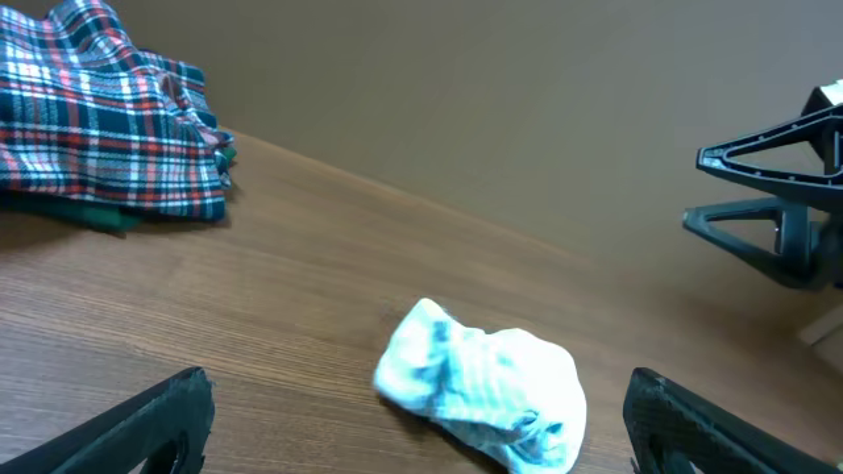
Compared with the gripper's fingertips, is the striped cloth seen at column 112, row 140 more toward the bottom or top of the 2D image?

The striped cloth seen at column 112, row 140 is closer to the top edge than the gripper's fingertips.

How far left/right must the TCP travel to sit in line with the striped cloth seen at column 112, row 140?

Around 22.8 centimeters left.

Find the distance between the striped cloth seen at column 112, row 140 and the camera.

It's roughly 31.2 centimeters from the lens.

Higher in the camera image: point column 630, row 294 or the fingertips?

Point column 630, row 294 is higher in the camera image.

